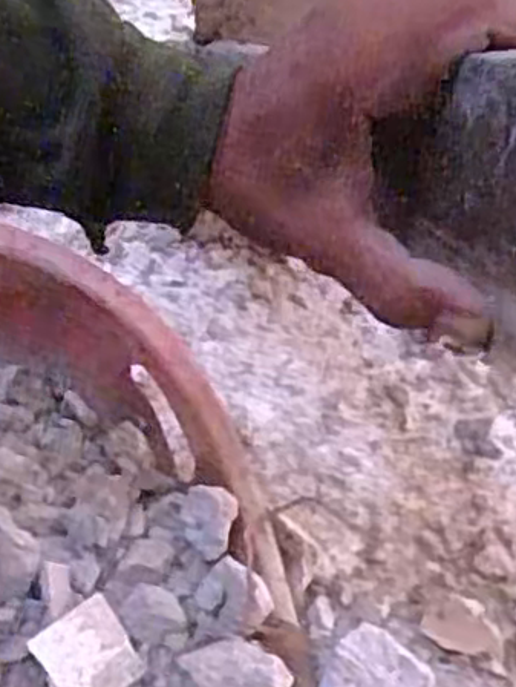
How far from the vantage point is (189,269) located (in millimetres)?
798

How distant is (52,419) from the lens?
668 millimetres

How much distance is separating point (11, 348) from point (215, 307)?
0.595 ft

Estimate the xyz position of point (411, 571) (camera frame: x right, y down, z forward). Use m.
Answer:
(0.100, 0.152, 0.674)

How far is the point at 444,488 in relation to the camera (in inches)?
27.60

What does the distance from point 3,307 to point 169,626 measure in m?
0.233

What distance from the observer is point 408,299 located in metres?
0.295

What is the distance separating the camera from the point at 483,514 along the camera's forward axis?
2.265 ft

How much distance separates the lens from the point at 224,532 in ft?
1.990

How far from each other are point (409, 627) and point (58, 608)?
9.04 inches

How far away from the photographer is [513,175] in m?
0.263

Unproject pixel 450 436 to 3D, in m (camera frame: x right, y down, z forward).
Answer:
(0.136, 0.066, 0.723)

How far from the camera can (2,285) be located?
2.056 feet

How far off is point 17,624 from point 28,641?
0.056ft

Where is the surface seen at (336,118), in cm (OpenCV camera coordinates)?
(2.3, -6.8, 29.7)

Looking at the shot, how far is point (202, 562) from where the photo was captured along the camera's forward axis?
2.037 feet

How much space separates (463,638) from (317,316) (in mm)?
262
